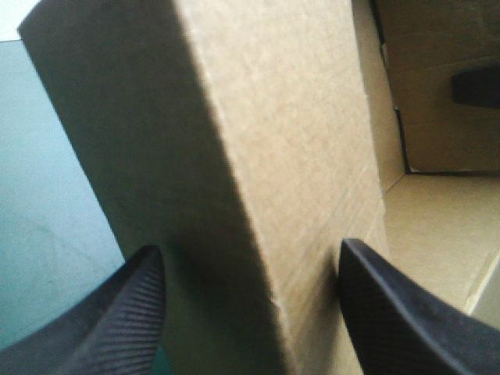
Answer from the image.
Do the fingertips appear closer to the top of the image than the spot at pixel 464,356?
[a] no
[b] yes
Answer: b
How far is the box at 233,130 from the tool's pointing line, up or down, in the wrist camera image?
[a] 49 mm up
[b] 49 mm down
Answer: a
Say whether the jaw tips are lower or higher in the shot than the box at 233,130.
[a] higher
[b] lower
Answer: b
